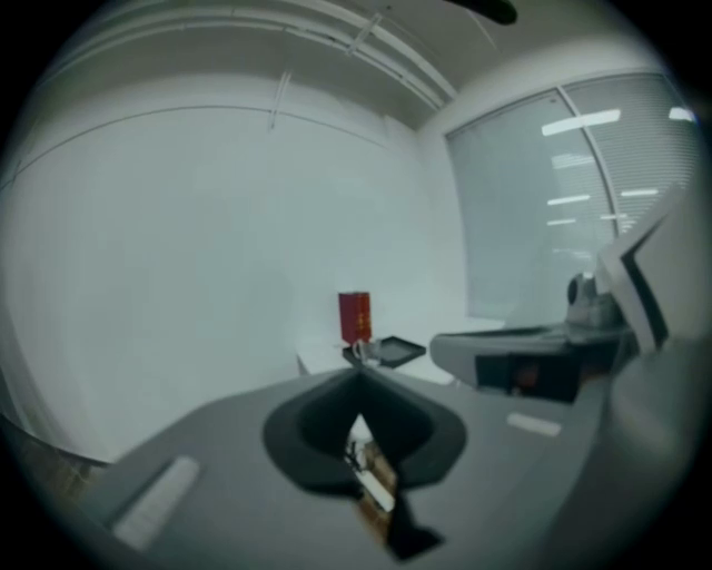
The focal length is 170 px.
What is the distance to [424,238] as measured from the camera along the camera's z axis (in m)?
1.32

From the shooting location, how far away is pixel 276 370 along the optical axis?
73.9 cm

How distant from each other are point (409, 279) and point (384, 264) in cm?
26.9

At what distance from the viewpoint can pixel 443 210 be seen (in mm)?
1274

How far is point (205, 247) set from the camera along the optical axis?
58.0 centimetres

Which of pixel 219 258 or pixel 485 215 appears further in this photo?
pixel 485 215

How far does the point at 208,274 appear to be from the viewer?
0.59 meters

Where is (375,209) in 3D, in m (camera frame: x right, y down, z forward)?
(0.124, -0.501, 1.055)

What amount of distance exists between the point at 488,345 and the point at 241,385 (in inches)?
37.84

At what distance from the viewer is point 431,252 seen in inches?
53.68

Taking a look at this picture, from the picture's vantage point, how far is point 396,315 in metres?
1.15

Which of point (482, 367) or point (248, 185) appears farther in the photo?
point (248, 185)

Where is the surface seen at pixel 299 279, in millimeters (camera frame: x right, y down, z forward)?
(-283, -26, 810)

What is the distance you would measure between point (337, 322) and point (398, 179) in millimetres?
1162

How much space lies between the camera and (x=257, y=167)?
2.223 ft

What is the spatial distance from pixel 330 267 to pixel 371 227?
0.38 meters

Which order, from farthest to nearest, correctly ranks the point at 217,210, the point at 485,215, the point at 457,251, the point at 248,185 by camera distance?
the point at 457,251, the point at 485,215, the point at 248,185, the point at 217,210

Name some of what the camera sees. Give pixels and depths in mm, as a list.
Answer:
- distant cup (363, 354): 582 mm
